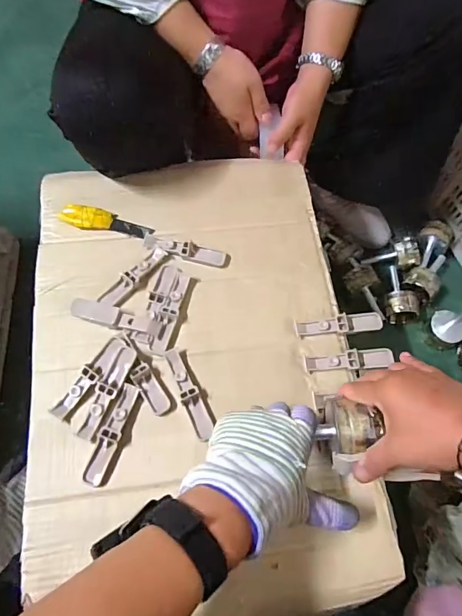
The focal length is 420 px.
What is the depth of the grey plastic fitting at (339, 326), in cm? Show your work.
Edges: (295, 328), (383, 321)
True size parallel to the image plane ≈ 10.0 cm
Size in pixels = √((383 − 295)² + (328 − 321)²) = 88 px
Distance = focal length × true size ÷ size in pixels = 420 × 10.0 ÷ 88 = 47.7 cm
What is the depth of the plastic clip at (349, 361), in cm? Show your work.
Edges: (304, 362), (393, 357)
True size parallel to the image plane ≈ 9.7 cm
Size in pixels = √((393 − 304)² + (362 − 357)²) = 89 px
Distance = focal length × true size ÷ size in pixels = 420 × 9.7 ÷ 89 = 45.8 cm
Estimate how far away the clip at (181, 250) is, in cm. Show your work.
Edges: (144, 237), (228, 264)
True size parallel to the image plane ≈ 10.6 cm
Size in pixels = √((228 − 144)² + (264 − 237)²) = 88 px
Distance = focal length × true size ÷ size in pixels = 420 × 10.6 ÷ 88 = 50.6 cm
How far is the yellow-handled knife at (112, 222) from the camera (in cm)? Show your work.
Edges: (58, 215), (154, 230)
True size parallel to the image plane ≈ 12.0 cm
Size in pixels = √((154 − 58)² + (230 − 215)²) = 97 px
Distance = focal length × true size ÷ size in pixels = 420 × 12.0 ÷ 97 = 52.0 cm
